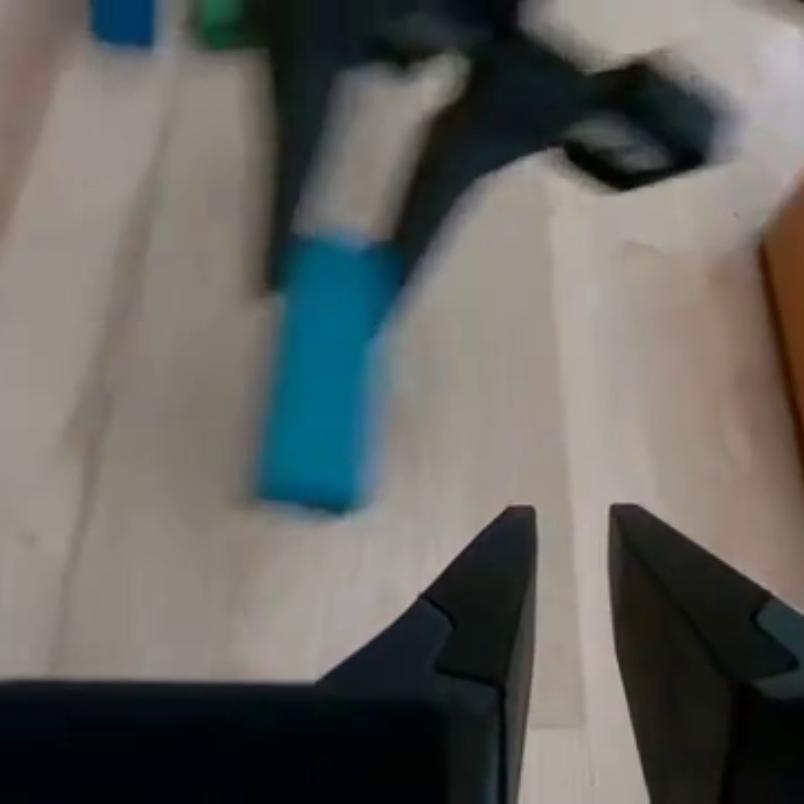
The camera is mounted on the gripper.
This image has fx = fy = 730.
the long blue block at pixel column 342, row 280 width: 24 mm
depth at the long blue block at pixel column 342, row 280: 179 mm
